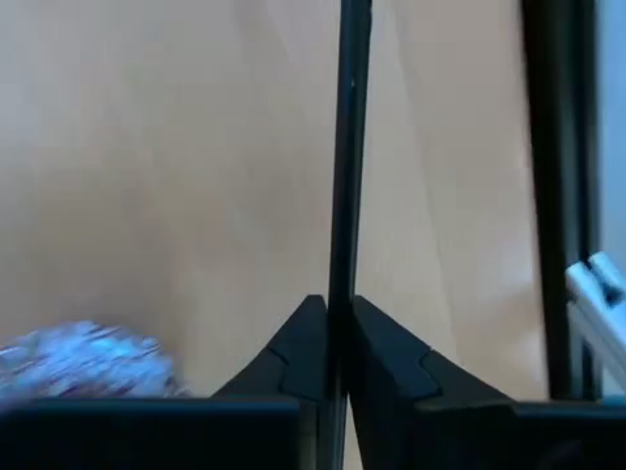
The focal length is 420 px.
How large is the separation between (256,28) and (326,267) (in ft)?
0.253

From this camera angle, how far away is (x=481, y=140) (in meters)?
0.154

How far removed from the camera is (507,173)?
16.3 centimetres

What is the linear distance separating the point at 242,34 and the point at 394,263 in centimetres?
9.1

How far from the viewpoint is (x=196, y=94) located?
117 millimetres

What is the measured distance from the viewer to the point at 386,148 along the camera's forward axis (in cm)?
14.1

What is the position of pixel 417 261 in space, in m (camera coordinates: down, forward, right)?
(0.010, 0.159, 0.038)

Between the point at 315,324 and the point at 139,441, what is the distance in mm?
53

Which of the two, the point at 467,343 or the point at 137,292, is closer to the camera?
the point at 137,292

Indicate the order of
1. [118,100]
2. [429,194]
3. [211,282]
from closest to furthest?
[118,100]
[211,282]
[429,194]

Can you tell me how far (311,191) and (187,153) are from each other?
40mm

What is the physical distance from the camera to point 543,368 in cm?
20.2

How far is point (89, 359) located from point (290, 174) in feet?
0.250

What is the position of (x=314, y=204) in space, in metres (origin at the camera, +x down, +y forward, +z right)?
(-0.010, 0.138, 0.000)

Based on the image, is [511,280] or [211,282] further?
[511,280]

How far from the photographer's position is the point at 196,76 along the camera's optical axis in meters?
0.115

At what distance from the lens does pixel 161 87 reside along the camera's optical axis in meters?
0.113

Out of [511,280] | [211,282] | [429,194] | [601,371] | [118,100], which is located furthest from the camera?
[601,371]

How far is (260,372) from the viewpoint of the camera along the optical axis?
0.213 feet

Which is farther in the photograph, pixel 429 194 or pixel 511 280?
pixel 511 280

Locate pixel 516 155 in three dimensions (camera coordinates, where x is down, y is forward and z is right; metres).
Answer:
(-0.030, 0.162, 0.076)

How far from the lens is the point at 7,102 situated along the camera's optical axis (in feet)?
0.333

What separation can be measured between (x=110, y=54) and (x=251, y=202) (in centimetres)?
5.5
